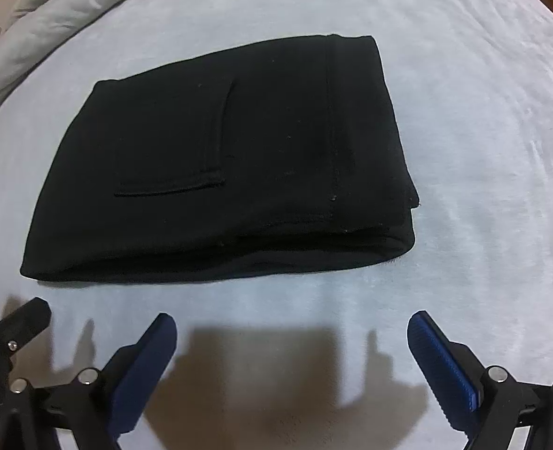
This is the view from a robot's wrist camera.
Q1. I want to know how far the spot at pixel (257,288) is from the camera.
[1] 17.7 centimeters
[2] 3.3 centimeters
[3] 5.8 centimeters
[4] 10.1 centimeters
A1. [1]

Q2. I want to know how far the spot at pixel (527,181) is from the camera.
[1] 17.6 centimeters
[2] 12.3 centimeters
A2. [1]

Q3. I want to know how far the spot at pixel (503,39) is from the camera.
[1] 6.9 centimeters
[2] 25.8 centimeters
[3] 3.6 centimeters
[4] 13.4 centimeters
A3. [2]

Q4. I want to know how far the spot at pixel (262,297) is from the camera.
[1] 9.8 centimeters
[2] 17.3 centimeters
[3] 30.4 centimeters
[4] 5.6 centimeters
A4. [2]

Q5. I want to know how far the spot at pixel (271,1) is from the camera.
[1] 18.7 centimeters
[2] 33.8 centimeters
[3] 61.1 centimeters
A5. [2]

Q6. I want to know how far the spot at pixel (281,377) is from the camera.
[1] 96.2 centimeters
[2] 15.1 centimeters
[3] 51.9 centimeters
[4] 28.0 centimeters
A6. [2]

